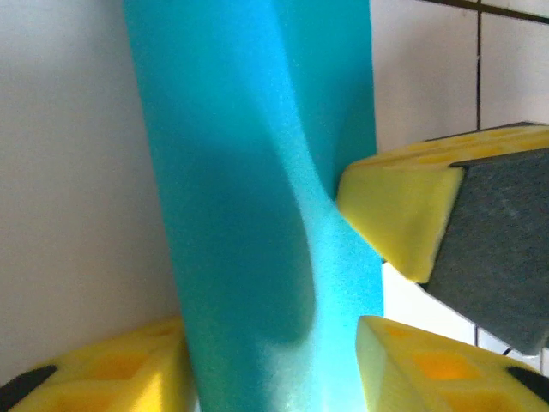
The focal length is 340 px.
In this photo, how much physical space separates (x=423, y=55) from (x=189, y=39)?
107mm

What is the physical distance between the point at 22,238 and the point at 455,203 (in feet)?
0.323

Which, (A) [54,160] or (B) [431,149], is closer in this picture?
(A) [54,160]

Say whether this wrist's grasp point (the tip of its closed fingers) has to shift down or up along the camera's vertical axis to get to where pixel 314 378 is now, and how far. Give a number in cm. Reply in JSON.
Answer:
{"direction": "down", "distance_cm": 1.9}

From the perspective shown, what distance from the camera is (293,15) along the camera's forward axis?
0.092 metres

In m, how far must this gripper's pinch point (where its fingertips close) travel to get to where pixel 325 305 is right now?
0.020

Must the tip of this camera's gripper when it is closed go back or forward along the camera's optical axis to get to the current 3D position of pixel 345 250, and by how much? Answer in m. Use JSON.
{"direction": "forward", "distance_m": 0.022}

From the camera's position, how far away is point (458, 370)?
70mm

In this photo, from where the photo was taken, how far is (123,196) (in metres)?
0.080

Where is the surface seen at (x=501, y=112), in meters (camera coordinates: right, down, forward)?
(0.121, -0.050, 0.178)

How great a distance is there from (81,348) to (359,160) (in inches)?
3.73

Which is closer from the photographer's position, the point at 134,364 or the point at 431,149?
the point at 134,364

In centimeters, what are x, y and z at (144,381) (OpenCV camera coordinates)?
(-2.3, 3.1, 6.0)

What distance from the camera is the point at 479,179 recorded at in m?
0.080

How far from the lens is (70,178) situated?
7.4cm

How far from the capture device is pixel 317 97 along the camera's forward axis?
0.101 m

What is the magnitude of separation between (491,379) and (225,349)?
55mm

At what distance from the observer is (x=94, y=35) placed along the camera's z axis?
73 millimetres

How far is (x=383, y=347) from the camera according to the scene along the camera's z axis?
7.4 centimetres

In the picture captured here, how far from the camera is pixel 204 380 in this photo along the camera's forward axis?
0.270 ft

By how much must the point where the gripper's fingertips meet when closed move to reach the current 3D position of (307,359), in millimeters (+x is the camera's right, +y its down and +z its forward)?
(9, 11, 7)

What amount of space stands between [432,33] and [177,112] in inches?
4.77

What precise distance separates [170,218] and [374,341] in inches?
2.17

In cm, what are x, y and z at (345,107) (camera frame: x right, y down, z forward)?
(2.3, -3.2, 10.9)

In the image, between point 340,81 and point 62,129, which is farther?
point 340,81
